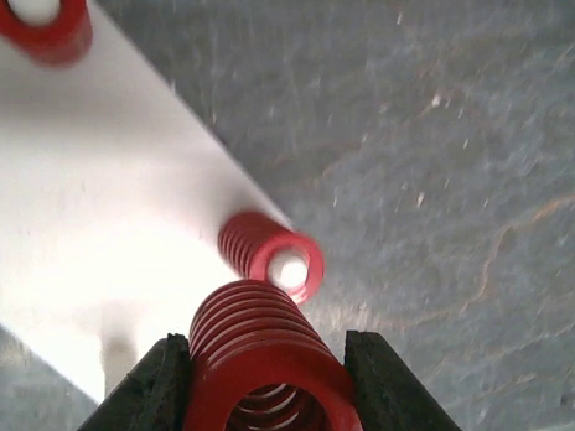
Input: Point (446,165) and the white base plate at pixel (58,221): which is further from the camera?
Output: Point (446,165)
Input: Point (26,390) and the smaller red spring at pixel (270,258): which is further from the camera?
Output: Point (26,390)
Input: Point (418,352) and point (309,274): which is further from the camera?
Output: Point (418,352)
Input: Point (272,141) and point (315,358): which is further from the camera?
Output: Point (272,141)
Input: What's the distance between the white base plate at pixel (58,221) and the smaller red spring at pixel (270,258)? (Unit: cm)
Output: 9.4 centimeters
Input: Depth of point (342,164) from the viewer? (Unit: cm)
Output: 26.1 centimeters
